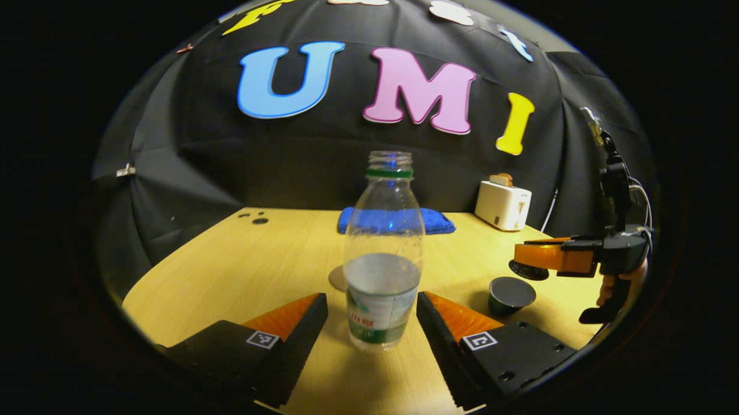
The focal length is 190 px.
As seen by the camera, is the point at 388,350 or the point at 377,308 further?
the point at 388,350

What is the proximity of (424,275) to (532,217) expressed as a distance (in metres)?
0.70

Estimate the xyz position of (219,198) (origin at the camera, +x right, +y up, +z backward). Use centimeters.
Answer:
(-49.9, 3.5, -49.1)

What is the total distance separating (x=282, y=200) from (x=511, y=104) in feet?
2.97

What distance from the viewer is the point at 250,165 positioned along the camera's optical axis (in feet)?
1.55

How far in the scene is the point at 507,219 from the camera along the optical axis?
490 millimetres

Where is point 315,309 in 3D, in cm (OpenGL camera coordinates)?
(-4.0, -8.5, -11.7)

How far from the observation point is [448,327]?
0.09 m

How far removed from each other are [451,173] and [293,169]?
48.4 centimetres

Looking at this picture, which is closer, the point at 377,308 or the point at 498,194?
the point at 377,308

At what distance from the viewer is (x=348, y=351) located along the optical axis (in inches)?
5.98

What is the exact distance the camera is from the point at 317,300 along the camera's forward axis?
131mm

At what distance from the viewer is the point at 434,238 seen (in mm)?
455

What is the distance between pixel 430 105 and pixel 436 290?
0.53 metres

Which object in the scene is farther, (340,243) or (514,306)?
(340,243)

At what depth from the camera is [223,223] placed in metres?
0.43

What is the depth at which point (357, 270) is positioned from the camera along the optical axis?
12.0 centimetres
